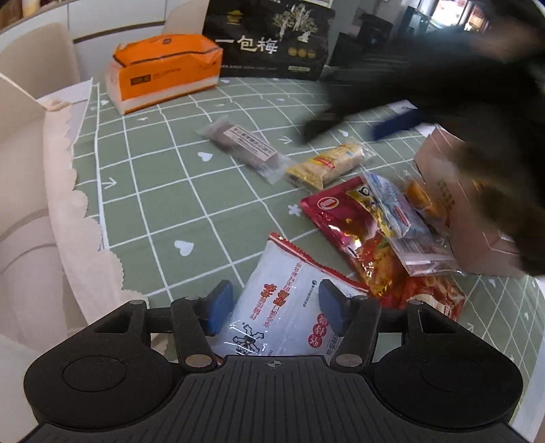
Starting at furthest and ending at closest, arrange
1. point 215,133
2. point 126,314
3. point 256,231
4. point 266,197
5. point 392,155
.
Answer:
point 392,155 → point 215,133 → point 266,197 → point 256,231 → point 126,314

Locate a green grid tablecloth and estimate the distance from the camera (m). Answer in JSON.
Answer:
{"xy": [164, 204], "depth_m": 0.203}

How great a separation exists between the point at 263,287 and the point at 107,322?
0.088 metres

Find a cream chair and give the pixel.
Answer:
(31, 143)

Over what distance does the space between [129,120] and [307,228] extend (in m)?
0.250

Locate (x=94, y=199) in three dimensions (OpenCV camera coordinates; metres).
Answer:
(-0.162, -0.023, 0.189)

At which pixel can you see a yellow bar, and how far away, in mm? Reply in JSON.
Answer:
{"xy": [327, 164], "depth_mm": 250}

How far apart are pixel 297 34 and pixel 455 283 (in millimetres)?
459

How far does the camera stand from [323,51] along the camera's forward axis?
408 millimetres

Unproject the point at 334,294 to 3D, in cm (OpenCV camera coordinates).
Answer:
(2.9, 3.3, 11.6)

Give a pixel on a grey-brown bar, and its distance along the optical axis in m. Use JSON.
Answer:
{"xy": [245, 147], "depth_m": 0.270}

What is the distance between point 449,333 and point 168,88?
0.372 m

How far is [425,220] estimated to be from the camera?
0.800ft

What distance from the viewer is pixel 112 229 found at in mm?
178

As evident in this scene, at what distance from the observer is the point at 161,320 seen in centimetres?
8.5

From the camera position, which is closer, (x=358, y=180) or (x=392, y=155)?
(x=358, y=180)

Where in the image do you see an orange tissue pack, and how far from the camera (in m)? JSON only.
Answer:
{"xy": [164, 75], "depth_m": 0.267}

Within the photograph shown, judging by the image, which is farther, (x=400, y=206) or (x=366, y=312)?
(x=400, y=206)

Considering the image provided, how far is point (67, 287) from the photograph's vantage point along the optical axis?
140 millimetres

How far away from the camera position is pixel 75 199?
18.3 cm

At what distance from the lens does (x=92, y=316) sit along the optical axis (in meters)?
0.129

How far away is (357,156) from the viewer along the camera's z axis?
0.275m

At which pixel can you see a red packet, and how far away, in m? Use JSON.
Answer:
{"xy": [354, 232], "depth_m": 0.211}
